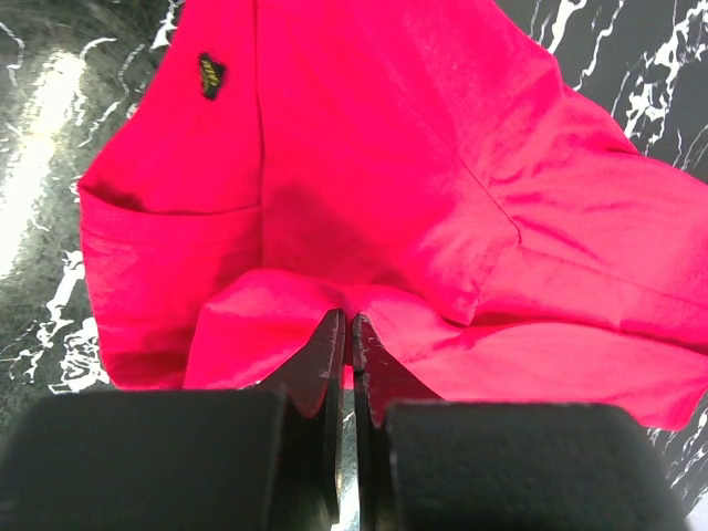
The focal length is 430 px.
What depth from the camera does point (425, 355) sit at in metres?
0.298

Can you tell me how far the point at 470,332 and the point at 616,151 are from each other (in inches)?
6.60

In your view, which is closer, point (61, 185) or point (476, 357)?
point (61, 185)

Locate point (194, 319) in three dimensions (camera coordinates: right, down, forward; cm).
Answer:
(-8.5, 2.6, 22.6)

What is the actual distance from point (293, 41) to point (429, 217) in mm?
121

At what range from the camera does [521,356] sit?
1.116 feet

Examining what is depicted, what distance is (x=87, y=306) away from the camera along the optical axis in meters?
0.220

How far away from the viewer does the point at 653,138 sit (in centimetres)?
32.0

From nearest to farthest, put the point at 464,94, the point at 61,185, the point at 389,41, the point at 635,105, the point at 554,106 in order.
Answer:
the point at 61,185
the point at 389,41
the point at 464,94
the point at 554,106
the point at 635,105

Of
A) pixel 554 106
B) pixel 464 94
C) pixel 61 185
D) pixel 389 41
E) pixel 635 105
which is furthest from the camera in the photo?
pixel 635 105

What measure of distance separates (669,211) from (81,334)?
0.433 meters

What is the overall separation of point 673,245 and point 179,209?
40.0cm

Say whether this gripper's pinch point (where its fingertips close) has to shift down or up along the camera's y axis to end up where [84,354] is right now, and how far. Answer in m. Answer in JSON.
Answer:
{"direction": "down", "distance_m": 0.026}

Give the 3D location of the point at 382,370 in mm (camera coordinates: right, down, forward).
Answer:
(6, 21, 92)

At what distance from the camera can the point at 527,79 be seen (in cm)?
25.0

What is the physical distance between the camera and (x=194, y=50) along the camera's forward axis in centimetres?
18.8

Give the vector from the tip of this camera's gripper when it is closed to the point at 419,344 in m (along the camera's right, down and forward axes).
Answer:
(0.044, 0.031, 0.138)

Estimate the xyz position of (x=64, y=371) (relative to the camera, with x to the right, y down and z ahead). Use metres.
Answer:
(-0.156, 0.055, 0.229)

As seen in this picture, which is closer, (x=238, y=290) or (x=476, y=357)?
(x=238, y=290)

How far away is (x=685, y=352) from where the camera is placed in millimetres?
427

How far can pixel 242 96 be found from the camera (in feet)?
0.664

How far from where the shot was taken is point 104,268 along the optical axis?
0.660 feet

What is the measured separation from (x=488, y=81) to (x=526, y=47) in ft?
0.093

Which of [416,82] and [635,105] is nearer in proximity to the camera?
[416,82]

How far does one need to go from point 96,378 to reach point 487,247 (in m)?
0.249

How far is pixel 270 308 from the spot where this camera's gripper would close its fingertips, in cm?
6.5

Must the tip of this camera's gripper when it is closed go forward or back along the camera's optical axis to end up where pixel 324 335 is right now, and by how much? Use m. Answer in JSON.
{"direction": "back", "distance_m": 0.030}
